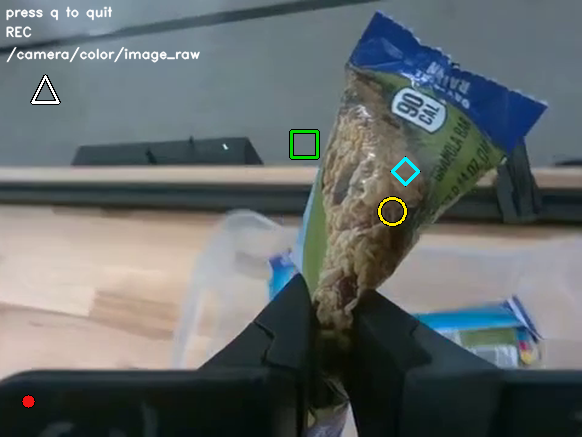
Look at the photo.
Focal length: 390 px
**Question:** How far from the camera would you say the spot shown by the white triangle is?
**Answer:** 178.5 cm

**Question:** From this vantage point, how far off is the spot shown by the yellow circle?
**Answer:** 8.4 cm

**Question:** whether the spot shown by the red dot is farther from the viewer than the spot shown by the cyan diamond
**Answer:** No

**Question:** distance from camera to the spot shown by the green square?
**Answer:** 126.5 cm

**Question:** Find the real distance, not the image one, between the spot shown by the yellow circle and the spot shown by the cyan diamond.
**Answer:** 0.9 cm

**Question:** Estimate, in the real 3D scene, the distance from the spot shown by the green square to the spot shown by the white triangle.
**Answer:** 133.5 cm

